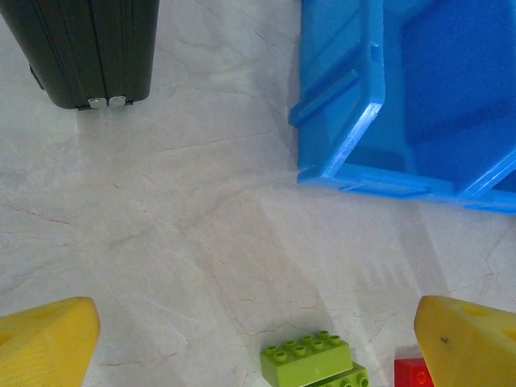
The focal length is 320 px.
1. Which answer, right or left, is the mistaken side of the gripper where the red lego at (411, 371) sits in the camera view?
left
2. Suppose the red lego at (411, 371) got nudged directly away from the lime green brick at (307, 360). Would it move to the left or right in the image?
right
